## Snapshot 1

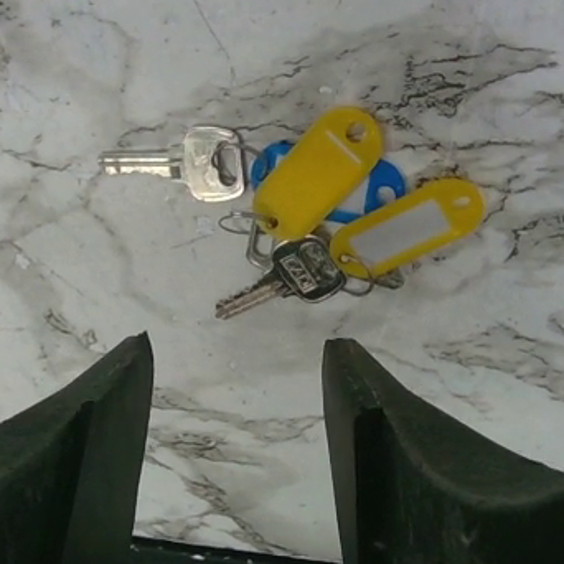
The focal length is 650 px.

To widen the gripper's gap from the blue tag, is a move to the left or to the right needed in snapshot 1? left
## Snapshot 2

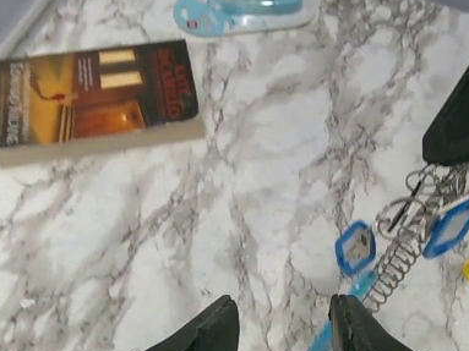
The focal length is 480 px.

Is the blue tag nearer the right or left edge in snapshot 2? right
